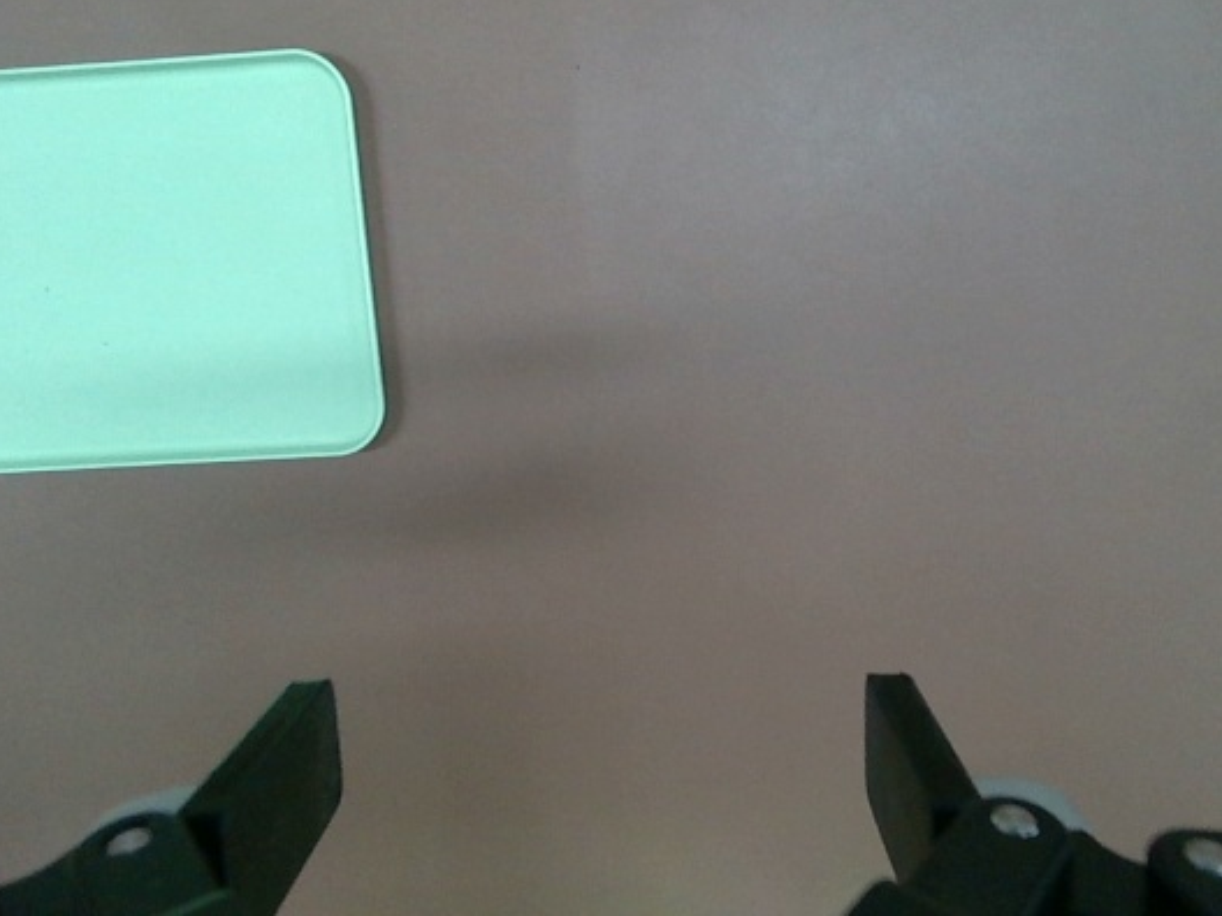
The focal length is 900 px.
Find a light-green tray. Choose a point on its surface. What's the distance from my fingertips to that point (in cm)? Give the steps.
Where the fingertips would meet: pixel (602, 690), depth ≈ 16.4 cm
Light-green tray: pixel (142, 288), depth ≈ 59.8 cm
Forward = object depth − fingertip depth = 59.8 − 16.4 = 43.4 cm
Right of the fingertips ≈ -33.8 cm
Down from the fingertips ≈ -11.0 cm
Total distance = √(forward² + right² + down²) = √(43.4² + (-33.8)² + (-11.0)²) = 56.1 cm
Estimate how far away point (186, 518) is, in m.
0.628
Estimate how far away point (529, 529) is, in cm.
62.1
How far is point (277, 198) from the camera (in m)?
0.587
